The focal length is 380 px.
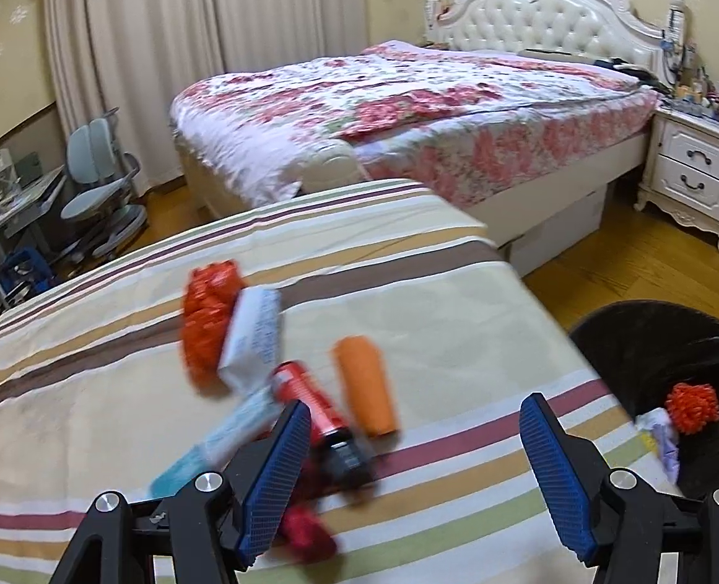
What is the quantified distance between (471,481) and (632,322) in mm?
276

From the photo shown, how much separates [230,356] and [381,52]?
7.926ft

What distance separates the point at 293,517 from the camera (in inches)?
4.98

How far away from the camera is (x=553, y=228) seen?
3.792 feet

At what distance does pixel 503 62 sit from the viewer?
56.19 inches

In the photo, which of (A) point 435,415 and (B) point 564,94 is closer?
(A) point 435,415

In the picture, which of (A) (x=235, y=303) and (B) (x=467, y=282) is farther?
(B) (x=467, y=282)

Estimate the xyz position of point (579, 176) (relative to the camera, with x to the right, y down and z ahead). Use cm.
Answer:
(69.4, -38.5, 103.7)

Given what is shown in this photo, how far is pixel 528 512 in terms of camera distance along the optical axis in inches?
5.10

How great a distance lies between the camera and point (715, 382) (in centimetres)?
25.3

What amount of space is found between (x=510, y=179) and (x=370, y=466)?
2.786 feet

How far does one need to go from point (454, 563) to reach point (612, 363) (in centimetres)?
29.7

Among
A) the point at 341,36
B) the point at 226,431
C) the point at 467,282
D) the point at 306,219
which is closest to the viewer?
the point at 226,431

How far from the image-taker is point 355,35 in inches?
105.17

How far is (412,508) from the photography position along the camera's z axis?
0.142 meters

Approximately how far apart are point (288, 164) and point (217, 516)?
58.4 cm

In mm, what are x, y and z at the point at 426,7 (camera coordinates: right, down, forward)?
(420, -2214, 2310)

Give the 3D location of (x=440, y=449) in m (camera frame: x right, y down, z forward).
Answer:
(0.036, 0.073, 0.162)

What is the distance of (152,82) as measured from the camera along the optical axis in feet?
6.675

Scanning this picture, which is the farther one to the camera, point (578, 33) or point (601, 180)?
point (578, 33)

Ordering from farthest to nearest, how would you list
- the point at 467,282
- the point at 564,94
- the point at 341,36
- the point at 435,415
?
the point at 341,36, the point at 564,94, the point at 467,282, the point at 435,415

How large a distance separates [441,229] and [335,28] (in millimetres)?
3069

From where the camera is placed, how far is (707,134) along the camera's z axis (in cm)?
97.9
